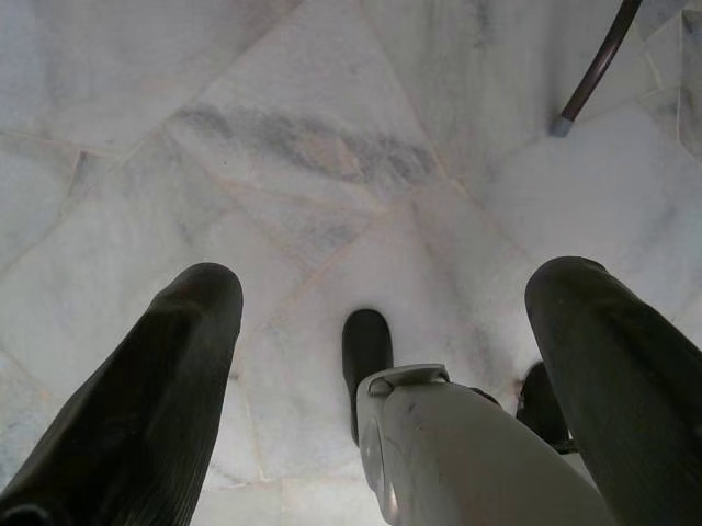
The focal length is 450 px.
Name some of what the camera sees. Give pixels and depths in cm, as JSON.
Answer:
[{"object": "dark table leg", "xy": [597, 65], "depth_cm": 55.7}, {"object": "pale marble floor", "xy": [274, 163], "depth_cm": 62.1}]

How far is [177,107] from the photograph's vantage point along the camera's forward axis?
0.625 m

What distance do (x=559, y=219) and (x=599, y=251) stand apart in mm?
72

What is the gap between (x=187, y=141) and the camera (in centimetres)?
62.2

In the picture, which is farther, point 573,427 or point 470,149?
point 470,149

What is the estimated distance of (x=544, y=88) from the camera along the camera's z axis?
635 mm

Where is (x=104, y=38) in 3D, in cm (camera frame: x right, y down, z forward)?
(-35.8, -32.1, 63.1)

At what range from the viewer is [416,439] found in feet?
0.674

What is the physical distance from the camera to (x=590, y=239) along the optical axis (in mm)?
625

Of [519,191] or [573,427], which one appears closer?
[573,427]

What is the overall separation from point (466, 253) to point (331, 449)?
0.326 metres

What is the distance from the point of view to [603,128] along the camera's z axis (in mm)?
634

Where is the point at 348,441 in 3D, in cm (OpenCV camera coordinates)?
(-0.9, 24.3, 60.2)

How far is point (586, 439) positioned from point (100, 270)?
0.665 m

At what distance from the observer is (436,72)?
0.633 metres

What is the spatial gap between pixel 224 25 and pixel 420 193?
0.370 meters

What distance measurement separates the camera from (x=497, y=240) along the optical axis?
24.46 inches
